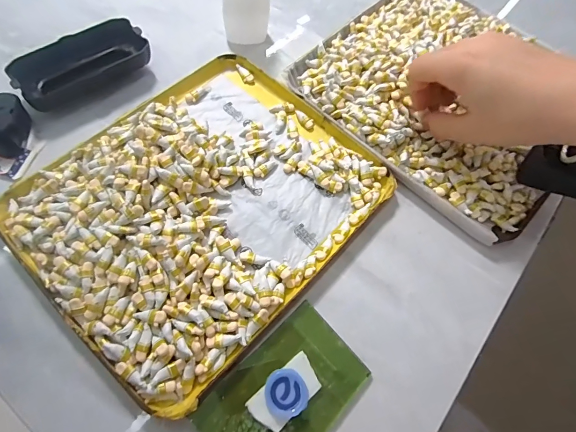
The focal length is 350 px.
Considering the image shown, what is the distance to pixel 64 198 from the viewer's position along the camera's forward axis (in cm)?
24.4

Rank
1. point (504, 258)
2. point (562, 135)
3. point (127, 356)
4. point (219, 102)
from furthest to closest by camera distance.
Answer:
1. point (219, 102)
2. point (504, 258)
3. point (562, 135)
4. point (127, 356)

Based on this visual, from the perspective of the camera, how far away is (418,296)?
0.259 meters

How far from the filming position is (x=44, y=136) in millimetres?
280

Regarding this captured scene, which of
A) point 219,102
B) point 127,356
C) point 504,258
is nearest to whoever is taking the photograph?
point 127,356

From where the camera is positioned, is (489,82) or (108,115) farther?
(108,115)

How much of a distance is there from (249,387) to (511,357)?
3.673 feet

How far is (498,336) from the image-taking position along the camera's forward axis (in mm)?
1076

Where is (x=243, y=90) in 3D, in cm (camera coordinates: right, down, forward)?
(-4.2, -11.5, 32.2)

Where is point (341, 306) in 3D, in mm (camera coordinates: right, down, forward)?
(38, 65, 248)

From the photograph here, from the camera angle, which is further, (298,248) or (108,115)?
(108,115)

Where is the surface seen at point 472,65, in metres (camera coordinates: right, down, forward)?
(0.120, -0.098, 0.239)

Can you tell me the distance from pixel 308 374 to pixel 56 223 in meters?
0.200

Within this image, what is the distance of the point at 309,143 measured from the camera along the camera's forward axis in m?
0.304

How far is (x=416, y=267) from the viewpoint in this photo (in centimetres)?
26.8

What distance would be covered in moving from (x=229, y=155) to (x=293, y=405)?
187mm

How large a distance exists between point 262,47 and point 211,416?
33.0 cm

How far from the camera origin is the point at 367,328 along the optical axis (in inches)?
9.61

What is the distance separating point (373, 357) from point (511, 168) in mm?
195

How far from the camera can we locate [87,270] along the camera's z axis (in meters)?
0.224

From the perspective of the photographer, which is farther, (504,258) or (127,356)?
(504,258)

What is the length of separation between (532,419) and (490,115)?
1125 mm

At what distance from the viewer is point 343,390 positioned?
0.222 meters
